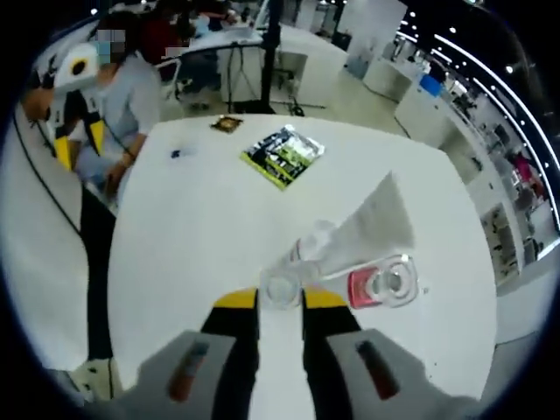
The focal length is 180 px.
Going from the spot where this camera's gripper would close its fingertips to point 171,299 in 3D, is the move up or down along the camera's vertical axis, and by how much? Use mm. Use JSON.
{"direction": "down", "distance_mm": 77}

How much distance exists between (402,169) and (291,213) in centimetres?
36.5

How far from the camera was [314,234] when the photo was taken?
6.65 inches

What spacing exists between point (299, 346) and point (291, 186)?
0.266 meters

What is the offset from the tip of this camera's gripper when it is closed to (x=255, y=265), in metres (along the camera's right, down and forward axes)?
(-0.049, 0.028, 0.126)

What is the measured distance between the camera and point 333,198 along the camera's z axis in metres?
0.333

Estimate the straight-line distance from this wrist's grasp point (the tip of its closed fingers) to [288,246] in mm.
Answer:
148

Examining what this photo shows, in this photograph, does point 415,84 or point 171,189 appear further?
point 415,84

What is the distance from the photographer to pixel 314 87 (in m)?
1.608

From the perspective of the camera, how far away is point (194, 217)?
27.3cm

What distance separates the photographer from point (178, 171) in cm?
31.0

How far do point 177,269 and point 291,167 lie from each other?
271mm

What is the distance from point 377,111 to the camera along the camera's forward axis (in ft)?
7.137

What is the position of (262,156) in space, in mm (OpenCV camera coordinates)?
(-36, -103, 353)

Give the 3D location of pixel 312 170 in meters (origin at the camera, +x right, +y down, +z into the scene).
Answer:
(0.063, -0.076, 0.359)

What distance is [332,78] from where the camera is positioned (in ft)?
4.939

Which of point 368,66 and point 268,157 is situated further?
point 368,66

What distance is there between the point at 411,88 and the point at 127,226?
3.103m

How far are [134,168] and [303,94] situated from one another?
188.4 centimetres

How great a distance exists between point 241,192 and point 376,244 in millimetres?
236

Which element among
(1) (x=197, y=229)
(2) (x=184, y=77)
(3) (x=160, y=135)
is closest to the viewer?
(1) (x=197, y=229)

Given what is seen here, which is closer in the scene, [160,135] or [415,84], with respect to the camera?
[160,135]

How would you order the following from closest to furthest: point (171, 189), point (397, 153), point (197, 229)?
point (197, 229) < point (171, 189) < point (397, 153)

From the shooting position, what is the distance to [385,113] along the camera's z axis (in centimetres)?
222.2

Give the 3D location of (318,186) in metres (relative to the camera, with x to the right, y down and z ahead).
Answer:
(0.069, -0.040, 0.340)

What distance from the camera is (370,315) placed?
0.768 ft

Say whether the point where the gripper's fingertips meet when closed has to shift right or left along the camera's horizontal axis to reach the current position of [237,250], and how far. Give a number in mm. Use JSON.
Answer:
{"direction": "left", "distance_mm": 76}
